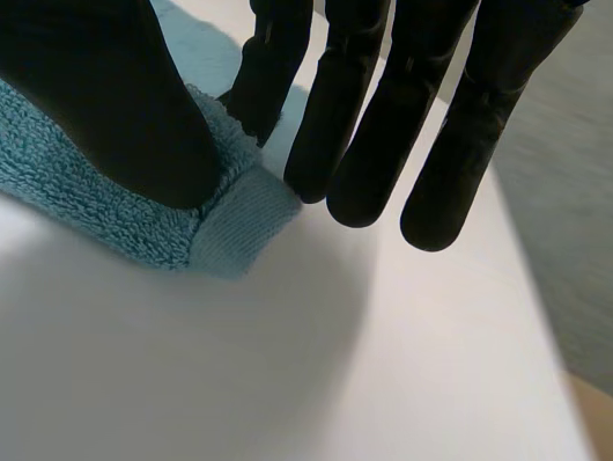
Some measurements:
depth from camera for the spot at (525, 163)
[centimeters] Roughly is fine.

62 centimeters.

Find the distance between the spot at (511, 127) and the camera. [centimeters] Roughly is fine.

The spot at (511, 127) sits about 60 centimeters away.

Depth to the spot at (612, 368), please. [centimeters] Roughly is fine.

Approximately 76 centimeters.

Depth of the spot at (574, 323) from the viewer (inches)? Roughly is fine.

Close to 29 inches.

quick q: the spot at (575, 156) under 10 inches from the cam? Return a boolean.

false

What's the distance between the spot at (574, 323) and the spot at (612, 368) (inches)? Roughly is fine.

Around 5 inches.

